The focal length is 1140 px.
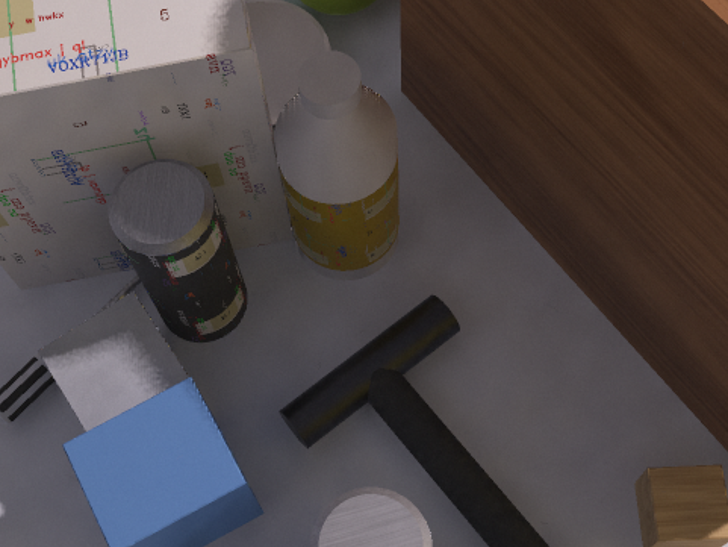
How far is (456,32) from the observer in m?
0.606

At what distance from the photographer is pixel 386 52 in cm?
74.2

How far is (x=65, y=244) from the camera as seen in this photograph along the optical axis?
2.104 feet

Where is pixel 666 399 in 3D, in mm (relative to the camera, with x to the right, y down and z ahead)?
(170, 71, 644)

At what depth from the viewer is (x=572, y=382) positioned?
650 millimetres

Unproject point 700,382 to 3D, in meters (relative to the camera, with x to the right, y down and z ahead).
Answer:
(0.178, 0.058, 0.608)

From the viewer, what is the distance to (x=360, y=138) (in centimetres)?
55.8

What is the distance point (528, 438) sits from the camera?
638mm

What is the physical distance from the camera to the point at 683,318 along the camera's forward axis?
0.579 m

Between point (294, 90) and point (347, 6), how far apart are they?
0.061m

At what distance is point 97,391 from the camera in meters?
0.594

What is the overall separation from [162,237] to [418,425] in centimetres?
17.6

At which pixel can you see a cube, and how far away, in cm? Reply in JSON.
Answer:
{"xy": [112, 362], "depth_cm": 60.0}

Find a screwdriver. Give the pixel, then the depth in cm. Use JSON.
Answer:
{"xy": [34, 379], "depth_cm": 64.3}
